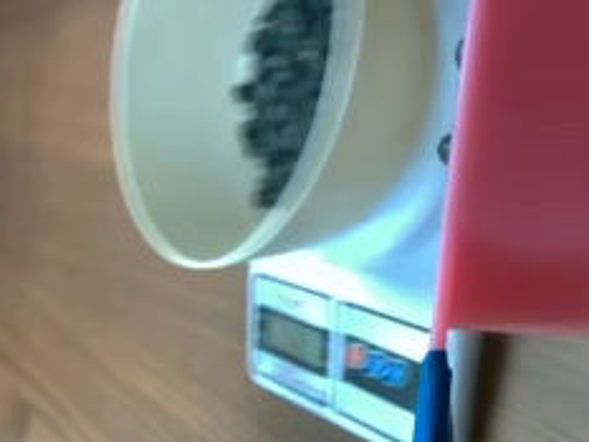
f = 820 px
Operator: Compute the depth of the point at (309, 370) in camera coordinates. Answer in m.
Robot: 0.406
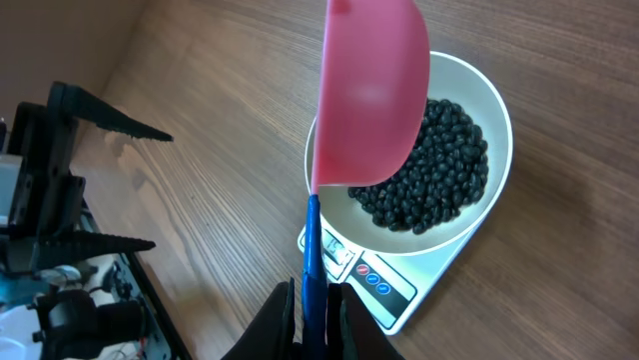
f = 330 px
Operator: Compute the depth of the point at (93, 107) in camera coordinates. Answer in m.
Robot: 0.247
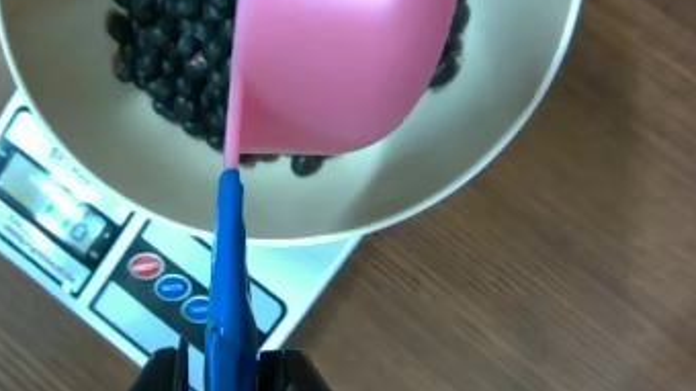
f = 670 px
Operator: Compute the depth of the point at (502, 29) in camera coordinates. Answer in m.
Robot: 0.219
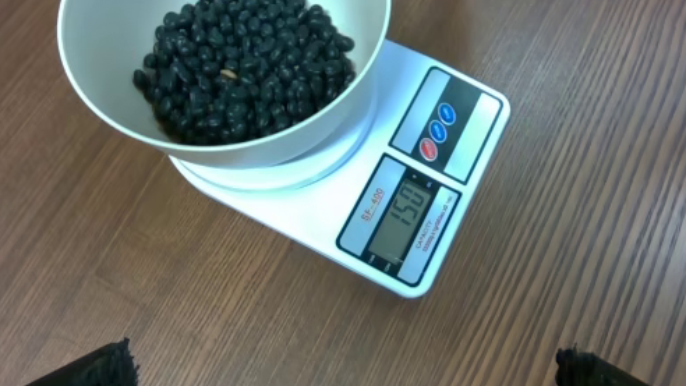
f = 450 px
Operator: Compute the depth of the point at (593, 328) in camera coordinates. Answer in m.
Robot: 0.269
